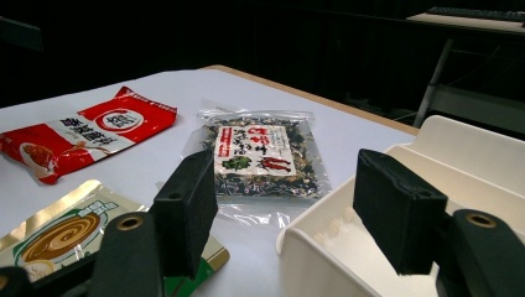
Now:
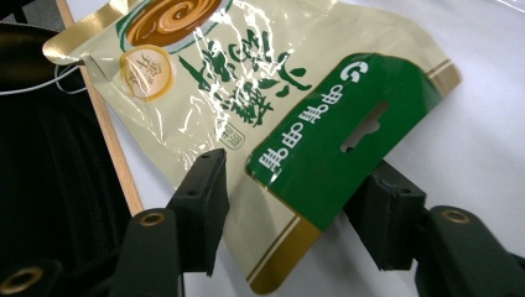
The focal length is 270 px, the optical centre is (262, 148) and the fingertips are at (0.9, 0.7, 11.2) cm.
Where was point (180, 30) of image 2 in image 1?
[65, 247]
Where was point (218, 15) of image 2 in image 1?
[95, 234]
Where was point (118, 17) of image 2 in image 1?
[14, 243]
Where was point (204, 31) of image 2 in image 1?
[83, 246]
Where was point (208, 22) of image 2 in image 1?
[86, 240]
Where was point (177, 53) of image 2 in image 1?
[61, 262]
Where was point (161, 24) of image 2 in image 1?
[51, 244]
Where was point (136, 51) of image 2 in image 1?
[28, 265]
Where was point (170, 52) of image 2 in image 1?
[55, 262]
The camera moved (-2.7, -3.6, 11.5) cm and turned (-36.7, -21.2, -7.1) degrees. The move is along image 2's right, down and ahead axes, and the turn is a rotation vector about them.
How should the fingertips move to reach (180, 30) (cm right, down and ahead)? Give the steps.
In image 1: (65, 247)
Lens distortion: small, but the parallax is too slight for a reliable depth
Estimated depth ≈ 13.9 cm
Right of the camera = (x - centre x) × depth / focal length = (180 - 262) × 13.9 / 270 = -4.2 cm
Down from the camera = (y - centre y) × depth / focal length = (30 - 148) × 13.9 / 270 = -6.1 cm
From the fingertips = (right, down, depth) - fingertips = (-4.2, -6.1, 13.9) - (0.9, 0.7, 11.2) = (-5.1, -6.8, 2.7) cm
Is that point where the fingertips would close? no
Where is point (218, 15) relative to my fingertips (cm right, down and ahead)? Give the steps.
In image 1: (95, 234)
Lens distortion: small, but the parallax is too slight for a reliable depth
Estimated depth ≈ 14.1 cm
Right of the camera = (x - centre x) × depth / focal length = (218 - 262) × 14.1 / 270 = -2.3 cm
Down from the camera = (y - centre y) × depth / focal length = (15 - 148) × 14.1 / 270 = -6.9 cm
From the fingertips = (right, down, depth) - fingertips = (-2.3, -6.9, 14.1) - (0.9, 0.7, 11.2) = (-3.2, -7.6, 2.9) cm
Is that point where the fingertips would close? no
